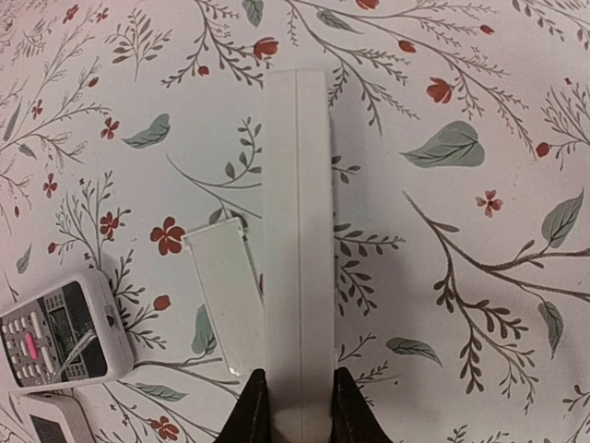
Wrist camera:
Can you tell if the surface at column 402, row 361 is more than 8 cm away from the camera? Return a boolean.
true
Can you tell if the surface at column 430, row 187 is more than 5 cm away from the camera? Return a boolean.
true
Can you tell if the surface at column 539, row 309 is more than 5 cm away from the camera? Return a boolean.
true
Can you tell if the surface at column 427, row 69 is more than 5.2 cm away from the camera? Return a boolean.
true
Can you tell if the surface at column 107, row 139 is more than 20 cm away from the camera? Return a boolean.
false
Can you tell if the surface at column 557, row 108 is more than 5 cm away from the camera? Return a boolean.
true
